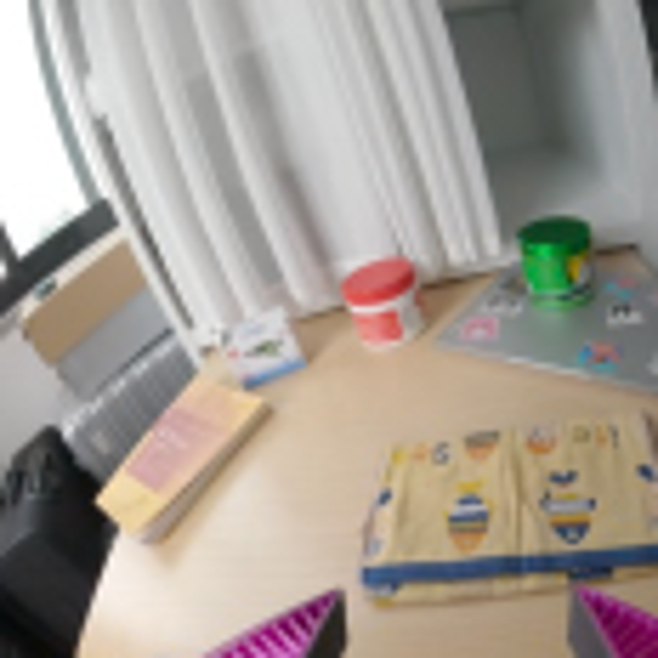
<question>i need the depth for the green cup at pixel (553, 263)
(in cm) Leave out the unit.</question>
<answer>52.5</answer>
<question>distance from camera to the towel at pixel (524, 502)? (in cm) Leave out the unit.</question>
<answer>35.9</answer>
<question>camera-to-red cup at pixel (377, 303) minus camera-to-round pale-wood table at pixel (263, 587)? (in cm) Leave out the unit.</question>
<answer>21.4</answer>
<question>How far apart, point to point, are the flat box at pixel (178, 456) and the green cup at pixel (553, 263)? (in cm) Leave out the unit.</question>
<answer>50.0</answer>
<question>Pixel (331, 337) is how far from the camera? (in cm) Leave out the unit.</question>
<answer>72.4</answer>
